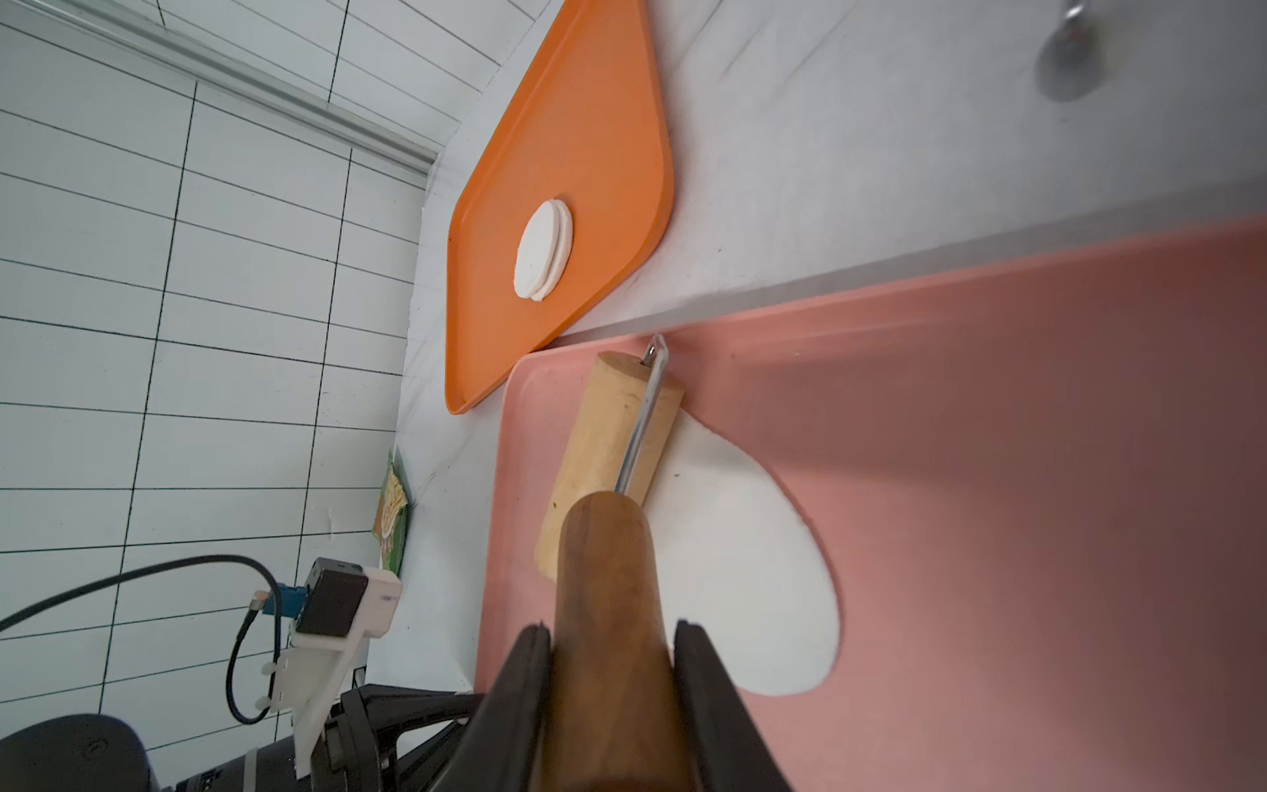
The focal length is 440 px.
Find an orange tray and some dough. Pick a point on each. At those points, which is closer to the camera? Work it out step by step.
Orange tray: pixel (578, 144), depth ≈ 28.7 cm
Dough: pixel (741, 567), depth ≈ 15.9 cm
Comparison: 15.9 < 28.7
Closer to the camera: dough
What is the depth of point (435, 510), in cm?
44.3
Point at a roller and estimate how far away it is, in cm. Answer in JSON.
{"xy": [614, 730], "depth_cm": 6.1}
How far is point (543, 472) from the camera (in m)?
0.273
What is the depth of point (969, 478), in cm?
11.1
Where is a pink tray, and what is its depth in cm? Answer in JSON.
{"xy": [1005, 427], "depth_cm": 10.7}
